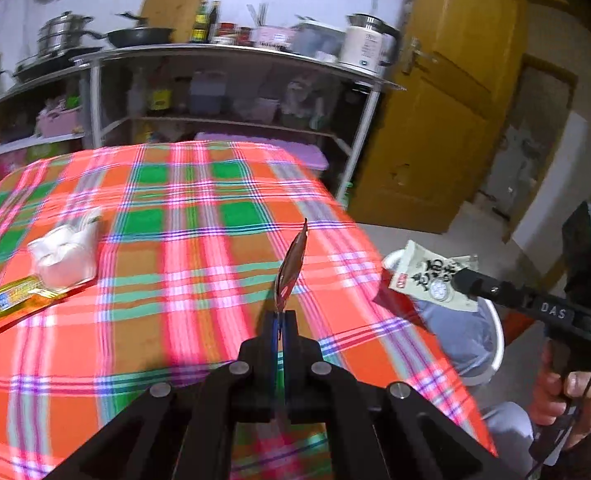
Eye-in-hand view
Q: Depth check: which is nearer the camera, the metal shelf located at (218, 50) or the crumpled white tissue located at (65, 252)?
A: crumpled white tissue
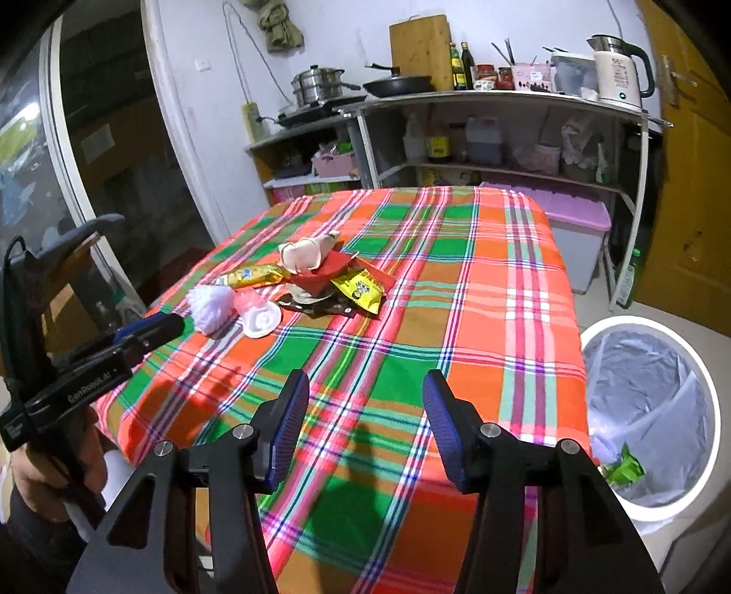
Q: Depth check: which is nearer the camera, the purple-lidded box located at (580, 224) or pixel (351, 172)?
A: purple-lidded box located at (580, 224)
